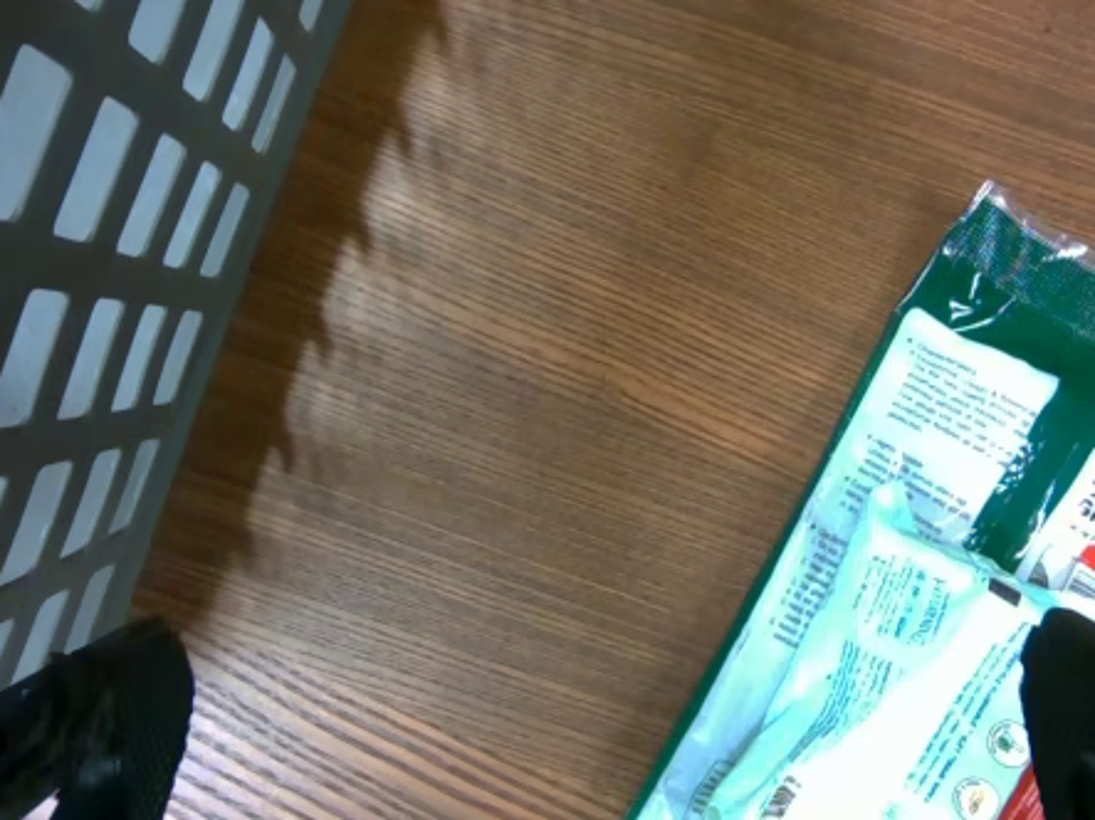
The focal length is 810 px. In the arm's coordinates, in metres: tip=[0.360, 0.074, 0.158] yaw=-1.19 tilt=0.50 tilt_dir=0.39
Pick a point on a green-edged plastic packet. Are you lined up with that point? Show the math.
Green-edged plastic packet: pixel (1076, 435)
Spot straight below the gripper: (606, 500)
Gap right in the picture ≈ 0.149 m
Gap up in the picture ≈ 0.024 m
Picture right, in the arm's axes = (cos(yaw), sin(yaw)) = (cos(-1.19), sin(-1.19)) = (0.372, -0.928)
Picture up, in the arm's axes = (-sin(yaw), cos(yaw)) = (0.928, 0.372)
Move = gap right * picture right + gap up * picture up = 0.149 * (0.372, -0.928) + 0.024 * (0.928, 0.372) = (0.078, -0.129) m
Target = tip + move = (0.360, 0.074) + (0.078, -0.129) = (0.438, -0.055) m
Distance to move = sqrt(0.078^2 + (-0.129)^2) = 0.151 m
Lined up (within 0.02 m)? 0.151 >= 0.02, so no
